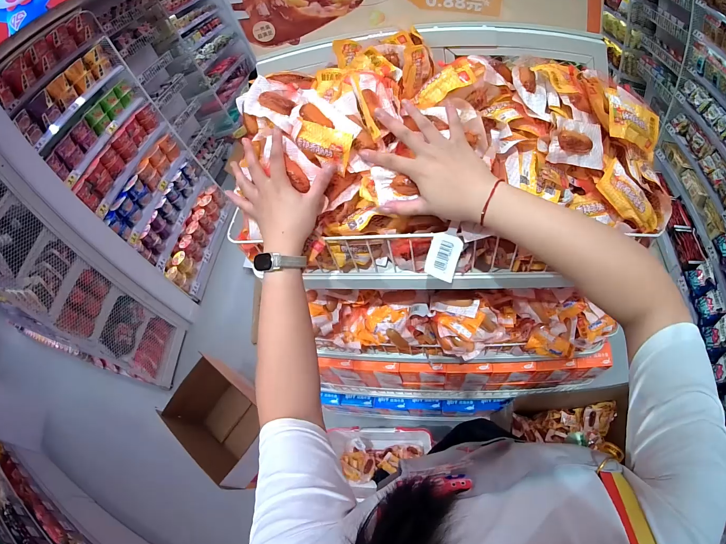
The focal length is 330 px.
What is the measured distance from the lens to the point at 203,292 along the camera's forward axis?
2.032m

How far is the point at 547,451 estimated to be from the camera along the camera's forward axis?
257mm

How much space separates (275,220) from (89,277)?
1.484m

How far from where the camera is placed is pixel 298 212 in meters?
0.397

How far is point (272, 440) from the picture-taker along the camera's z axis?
32.8 centimetres

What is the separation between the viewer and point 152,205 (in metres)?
1.669

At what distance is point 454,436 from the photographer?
0.586 m

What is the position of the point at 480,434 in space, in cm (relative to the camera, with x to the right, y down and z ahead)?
(24.7, 33.3, 58.0)

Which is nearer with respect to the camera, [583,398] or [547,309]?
[547,309]

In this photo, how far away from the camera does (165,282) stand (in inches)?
68.77

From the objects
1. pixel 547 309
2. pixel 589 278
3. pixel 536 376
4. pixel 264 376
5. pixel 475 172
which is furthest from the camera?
pixel 536 376

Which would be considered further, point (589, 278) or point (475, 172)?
point (475, 172)

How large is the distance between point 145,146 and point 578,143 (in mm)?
2098

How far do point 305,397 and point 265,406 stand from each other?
0.180 feet

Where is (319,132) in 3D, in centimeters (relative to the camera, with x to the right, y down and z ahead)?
(-5.4, -17.9, 38.9)

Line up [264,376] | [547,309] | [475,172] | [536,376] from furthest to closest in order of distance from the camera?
[536,376], [547,309], [264,376], [475,172]

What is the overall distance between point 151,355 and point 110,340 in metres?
0.350

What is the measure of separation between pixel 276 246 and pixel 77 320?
1.463 metres

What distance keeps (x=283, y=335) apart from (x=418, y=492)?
0.785 feet

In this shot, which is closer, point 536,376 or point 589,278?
point 589,278

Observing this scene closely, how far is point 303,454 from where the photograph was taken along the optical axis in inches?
12.30

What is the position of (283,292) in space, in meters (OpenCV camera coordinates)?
(-0.097, 0.025, 0.388)

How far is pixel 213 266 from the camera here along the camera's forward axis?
84.33 inches
